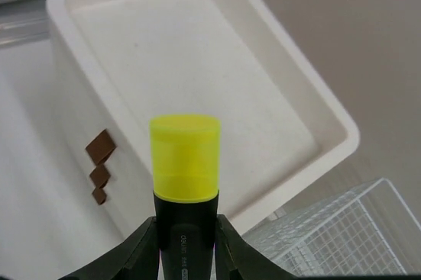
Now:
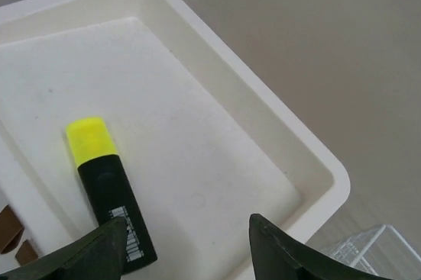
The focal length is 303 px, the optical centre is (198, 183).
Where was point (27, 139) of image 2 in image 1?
[122, 82]
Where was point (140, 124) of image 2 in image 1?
[201, 78]
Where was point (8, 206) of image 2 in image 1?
[105, 130]
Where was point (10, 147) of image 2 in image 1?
[114, 87]
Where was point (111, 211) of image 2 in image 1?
moved
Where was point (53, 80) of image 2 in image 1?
[136, 36]
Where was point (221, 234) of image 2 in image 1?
[257, 167]
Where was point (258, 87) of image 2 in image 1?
[296, 56]
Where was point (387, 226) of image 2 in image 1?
[384, 179]
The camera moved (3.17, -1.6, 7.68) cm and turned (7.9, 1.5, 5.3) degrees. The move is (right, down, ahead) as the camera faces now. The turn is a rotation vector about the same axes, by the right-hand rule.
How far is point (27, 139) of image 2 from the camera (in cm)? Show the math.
In image 1: (122, 82)
Lens distortion: small
Without the rotation = (122, 82) rotated by (-7.9, -1.5, -5.3) degrees = (109, 134)
Disparity in x = 109 − 27 = 82 px
Pixels from centre = 109 − 198 = -89 px
Depth = (focal length × move right − pixels from centre × move ahead) / disparity = (303 × 3.17 − (-89) × 7.68) / 82 = (960.51 − (-683.52)) / 82 = 1644.03 / 82 = 20.0 cm
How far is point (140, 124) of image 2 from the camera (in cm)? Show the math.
In image 1: (201, 78)
Lens distortion: small
Without the rotation = (201, 78) rotated by (-7.9, -1.5, -5.3) degrees = (186, 123)
Disparity in x = 186 − 140 = 46 px
Pixels from centre = 186 − 198 = -12 px
Depth = (focal length × move right − pixels from centre × move ahead) / disparity = (303 × 3.17 − (-12) × 7.68) / 46 = (960.51 − (-92.16)) / 46 = 1052.67 / 46 = 22.9 cm
